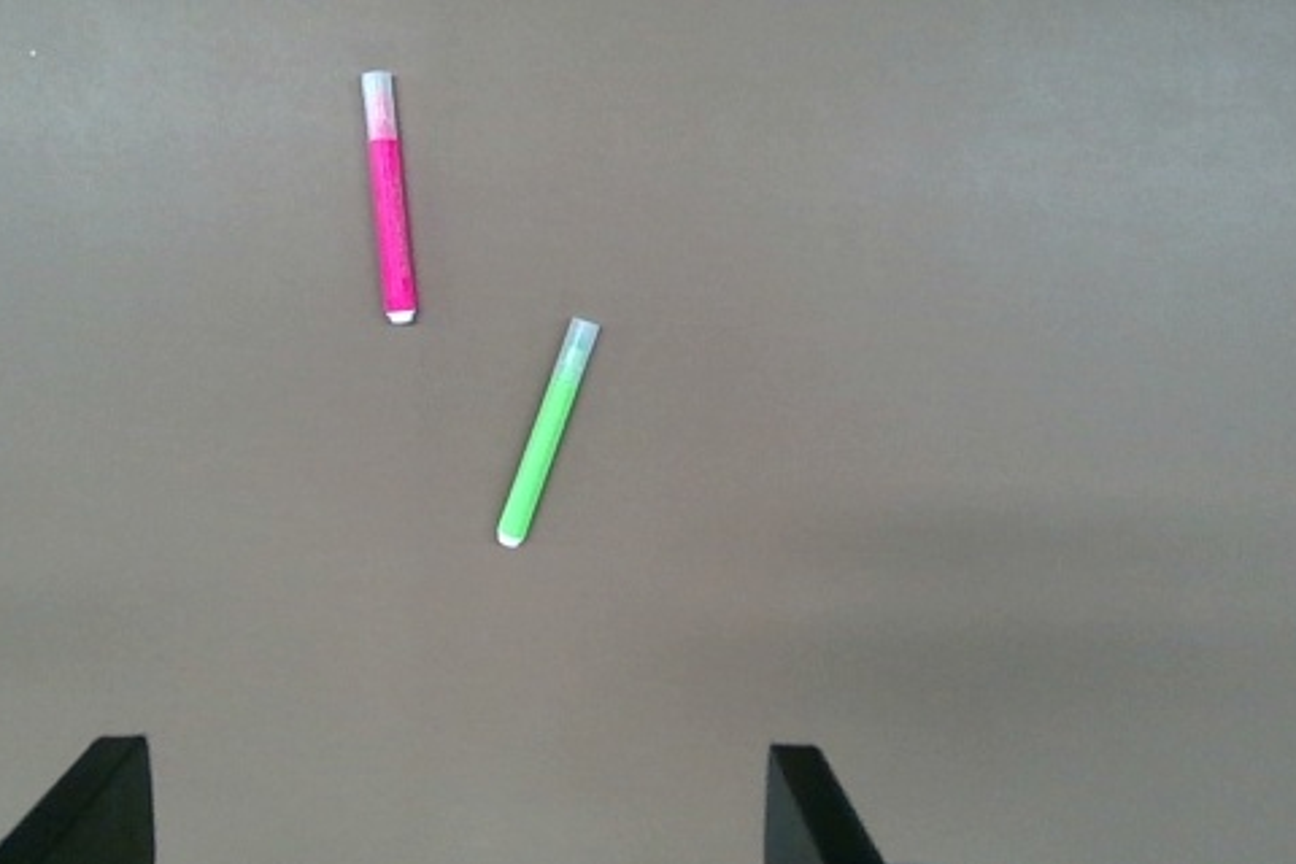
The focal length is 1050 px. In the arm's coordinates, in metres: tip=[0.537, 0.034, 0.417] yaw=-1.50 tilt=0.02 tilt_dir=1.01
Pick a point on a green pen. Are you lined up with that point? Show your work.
Green pen: pixel (549, 436)
Going straight down, the gripper lands at: (526, 420)
Gap right in the picture ≈ 0.013 m
Gap up in the picture ≈ -0.008 m
Picture right, in the arm's axes = (cos(yaw), sin(yaw)) = (cos(-1.50), sin(-1.50)) = (0.071, -0.997)
Picture up, in the arm's axes = (-sin(yaw), cos(yaw)) = (0.997, 0.071)
Move = gap right × picture right + gap up × picture up = 0.013 × (0.071, -0.997) + (-0.008) × (0.997, 0.071) = (-0.007, -0.014) m
Goal = tip + move = (0.537, 0.034) + (-0.007, -0.014) = (0.530, 0.020) m
Length of the move = √((-0.007)² + (-0.014)²) = 0.016 m
Lined up (within 0.02 m)? 0.016 < 0.02, so yes
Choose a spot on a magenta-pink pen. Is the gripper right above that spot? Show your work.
Magenta-pink pen: pixel (387, 198)
Going straight down, the gripper lands at: (526, 420)
Gap right in the picture ≈ -0.072 m
Gap up in the picture ≈ 0.121 m
Picture right, in the arm's axes = (cos(yaw), sin(yaw)) = (cos(-1.50), sin(-1.50)) = (0.071, -0.997)
Picture up, in the arm's axes = (-sin(yaw), cos(yaw)) = (0.997, 0.071)
Move = gap right × picture right + gap up × picture up = -0.072 × (0.071, -0.997) + 0.121 × (0.997, 0.071) = (0.116, 0.080) m
Goal = tip + move = (0.537, 0.034) + (0.116, 0.080) = (0.653, 0.114) m
Length of the move = √(0.116² + 0.080²) = 0.141 m
Lined up (within 0.02 m)? 0.141 ≥ 0.02, so no
